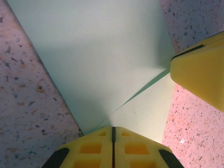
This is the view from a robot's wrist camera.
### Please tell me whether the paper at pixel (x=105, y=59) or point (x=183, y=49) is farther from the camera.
point (x=183, y=49)

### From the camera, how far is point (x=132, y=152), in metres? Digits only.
0.07

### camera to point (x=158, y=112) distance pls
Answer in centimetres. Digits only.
11

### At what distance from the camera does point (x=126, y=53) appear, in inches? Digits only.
4

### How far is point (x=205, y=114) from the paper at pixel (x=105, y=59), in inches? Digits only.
5

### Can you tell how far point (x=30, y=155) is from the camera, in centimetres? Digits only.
8

